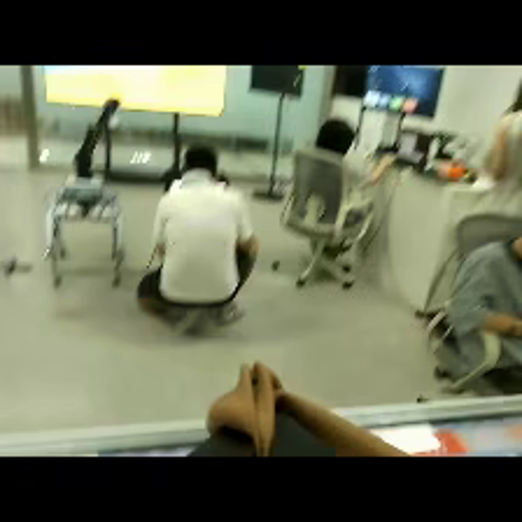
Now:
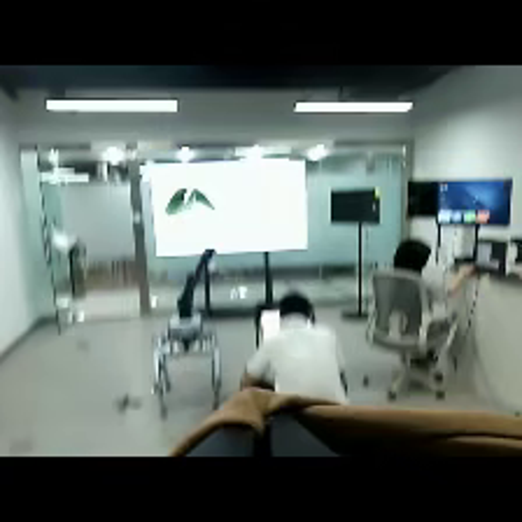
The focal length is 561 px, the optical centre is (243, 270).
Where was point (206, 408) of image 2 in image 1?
[106, 281]
